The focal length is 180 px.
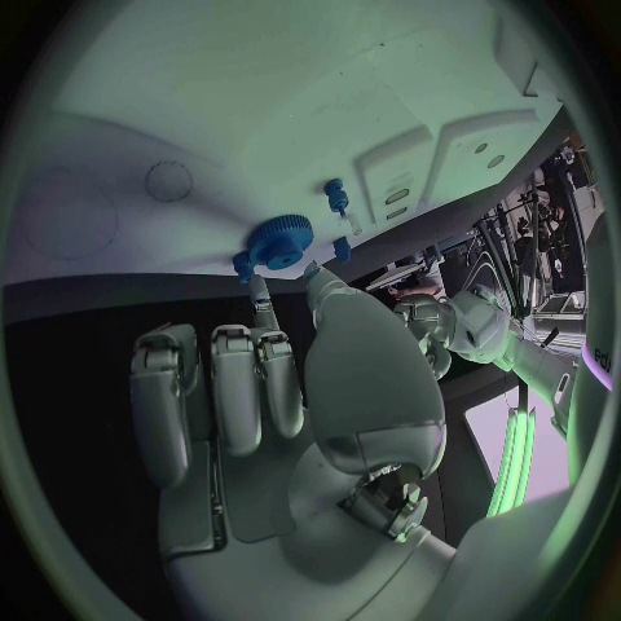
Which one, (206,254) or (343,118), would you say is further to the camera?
(206,254)

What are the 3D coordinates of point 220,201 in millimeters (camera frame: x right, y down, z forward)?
(-50, -51, 88)

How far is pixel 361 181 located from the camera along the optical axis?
4.54 inches

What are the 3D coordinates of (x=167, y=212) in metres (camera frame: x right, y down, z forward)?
(-0.077, -0.043, 0.074)

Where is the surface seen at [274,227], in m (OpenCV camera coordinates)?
(-0.023, -0.051, 0.127)

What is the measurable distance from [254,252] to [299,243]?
0.040m

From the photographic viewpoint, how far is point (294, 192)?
0.108 m

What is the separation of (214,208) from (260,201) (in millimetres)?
30

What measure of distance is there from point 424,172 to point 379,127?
72mm

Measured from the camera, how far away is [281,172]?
3.44 inches

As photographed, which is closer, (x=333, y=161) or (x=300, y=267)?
(x=333, y=161)

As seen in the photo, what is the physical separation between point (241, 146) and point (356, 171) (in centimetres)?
7.9

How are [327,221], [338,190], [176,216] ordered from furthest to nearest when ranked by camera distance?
[327,221] → [338,190] → [176,216]

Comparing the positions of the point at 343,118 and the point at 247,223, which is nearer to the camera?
the point at 343,118

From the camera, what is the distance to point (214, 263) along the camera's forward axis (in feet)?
0.502

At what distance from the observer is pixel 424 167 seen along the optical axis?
10.3 centimetres

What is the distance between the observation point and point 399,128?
2.81 inches

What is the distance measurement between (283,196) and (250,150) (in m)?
0.044

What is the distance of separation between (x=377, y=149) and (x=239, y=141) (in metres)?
0.081

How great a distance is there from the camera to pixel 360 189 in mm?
126

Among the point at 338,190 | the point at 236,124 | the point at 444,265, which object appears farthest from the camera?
the point at 444,265

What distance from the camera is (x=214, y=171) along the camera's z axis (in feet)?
0.223

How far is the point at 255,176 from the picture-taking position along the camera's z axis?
82 mm
